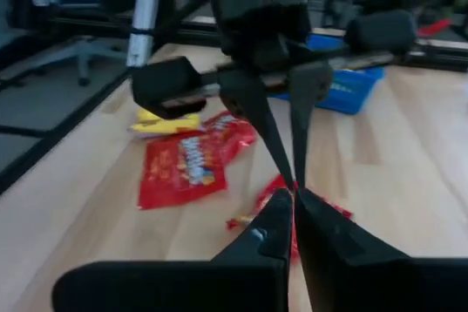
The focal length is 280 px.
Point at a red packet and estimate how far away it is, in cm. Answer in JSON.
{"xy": [184, 166], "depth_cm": 24.4}
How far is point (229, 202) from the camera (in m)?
0.230
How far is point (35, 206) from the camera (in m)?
0.211
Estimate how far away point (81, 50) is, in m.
2.199
